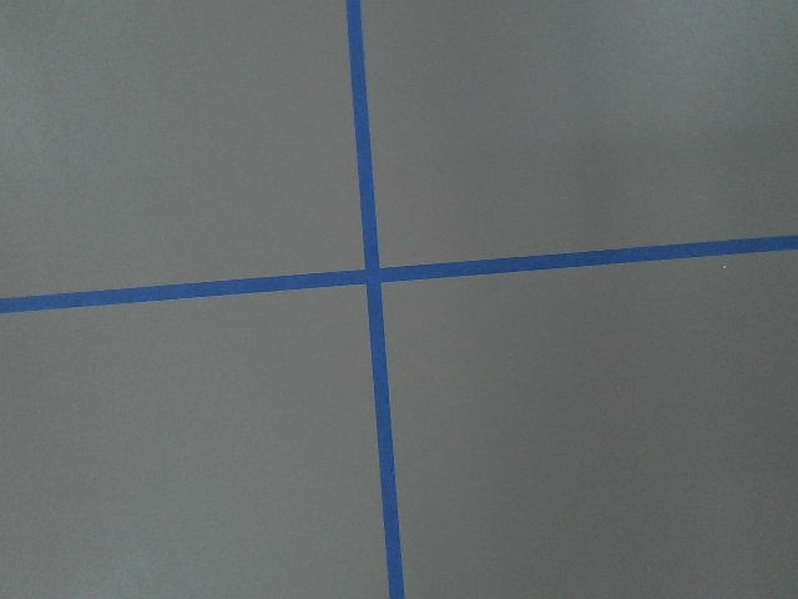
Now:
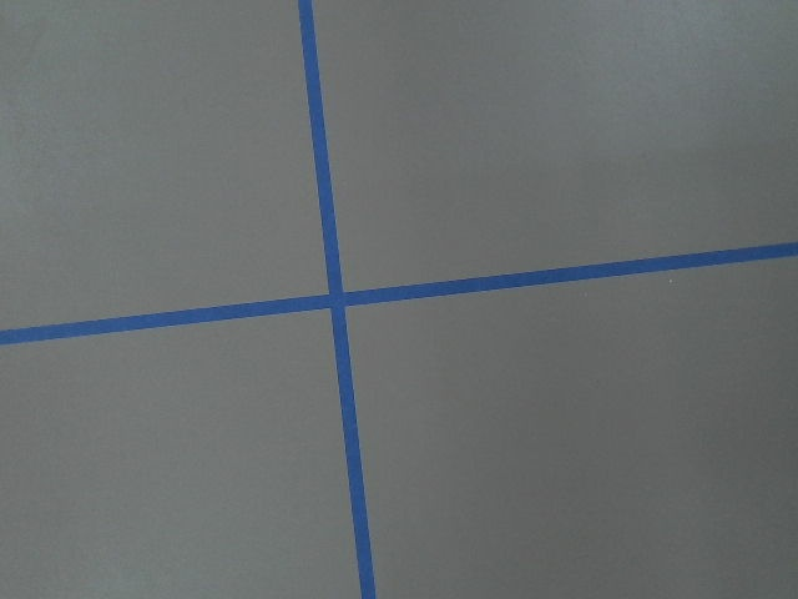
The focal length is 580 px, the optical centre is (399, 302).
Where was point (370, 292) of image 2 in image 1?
[408, 269]
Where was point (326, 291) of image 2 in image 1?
[362, 266]
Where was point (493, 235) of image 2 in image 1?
[538, 212]
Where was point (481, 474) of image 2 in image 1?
[518, 462]
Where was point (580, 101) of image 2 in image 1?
[635, 74]
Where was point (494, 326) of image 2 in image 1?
[536, 308]
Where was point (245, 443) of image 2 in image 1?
[273, 421]
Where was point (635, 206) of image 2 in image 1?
[689, 187]
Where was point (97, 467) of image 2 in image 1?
[121, 440]
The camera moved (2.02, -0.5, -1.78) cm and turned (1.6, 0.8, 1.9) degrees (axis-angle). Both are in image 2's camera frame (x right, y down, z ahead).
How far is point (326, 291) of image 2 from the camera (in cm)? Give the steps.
Match in image 1: (362, 266)
Lens distortion: small
Corrected for the turn = (362, 266) rotated by (-1.6, -0.8, -1.9) degrees = (353, 284)
Parallax in x = 353 - 326 = 27 px
Pixels from centre = 353 - 399 = -46 px
Depth = (focal length × move right - pixels from centre × move ahead) / parallax = (580 × 2.02 - (-46) × (-1.78)) / 27 = (1171.6 - 81.88) / 27 = 1089.72 / 27 = 40.4 cm
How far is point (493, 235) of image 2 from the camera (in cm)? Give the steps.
Match in image 1: (538, 212)
Lens distortion: small
Corrected for the turn = (538, 212) rotated by (-1.6, -0.8, -1.9) degrees = (526, 224)
Parallax in x = 526 - 493 = 33 px
Pixels from centre = 526 - 399 = 127 px
Depth = (focal length × move right - pixels from centre × move ahead) / parallax = (580 × 2.02 - 127 × (-1.78)) / 33 = (1171.6 - (-226.06)) / 33 = 1397.66 / 33 = 42.4 cm
